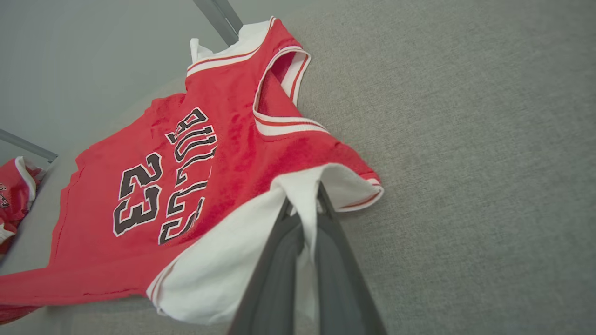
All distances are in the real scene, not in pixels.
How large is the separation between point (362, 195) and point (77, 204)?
1.341ft

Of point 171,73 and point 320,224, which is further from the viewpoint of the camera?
point 171,73

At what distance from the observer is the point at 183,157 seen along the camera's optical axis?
0.255 m

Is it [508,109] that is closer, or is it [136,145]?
[508,109]

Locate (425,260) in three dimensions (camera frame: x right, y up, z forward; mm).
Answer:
(73, -54, 131)

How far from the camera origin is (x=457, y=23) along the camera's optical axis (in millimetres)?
198

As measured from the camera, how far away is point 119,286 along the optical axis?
0.687 ft

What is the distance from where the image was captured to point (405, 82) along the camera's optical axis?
188 millimetres

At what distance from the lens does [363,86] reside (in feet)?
0.668

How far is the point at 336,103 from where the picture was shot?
20.7cm

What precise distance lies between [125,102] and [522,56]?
1.011 m

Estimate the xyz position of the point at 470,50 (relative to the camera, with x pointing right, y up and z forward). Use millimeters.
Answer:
(137, 93, 179)

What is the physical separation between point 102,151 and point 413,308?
456mm

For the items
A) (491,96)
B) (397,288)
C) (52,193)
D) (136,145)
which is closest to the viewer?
(397,288)

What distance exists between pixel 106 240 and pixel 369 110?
1.017ft

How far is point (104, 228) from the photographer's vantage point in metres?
0.265

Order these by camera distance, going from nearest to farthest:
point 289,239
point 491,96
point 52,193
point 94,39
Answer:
point 289,239
point 491,96
point 52,193
point 94,39

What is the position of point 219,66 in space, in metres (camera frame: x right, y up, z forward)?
(-0.102, 0.130, 0.299)

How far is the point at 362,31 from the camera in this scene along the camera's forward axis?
0.242 meters

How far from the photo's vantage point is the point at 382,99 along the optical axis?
0.618 ft

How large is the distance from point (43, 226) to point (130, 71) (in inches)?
21.19

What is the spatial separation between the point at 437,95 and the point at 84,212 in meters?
0.436

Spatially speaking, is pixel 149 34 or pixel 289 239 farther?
pixel 149 34
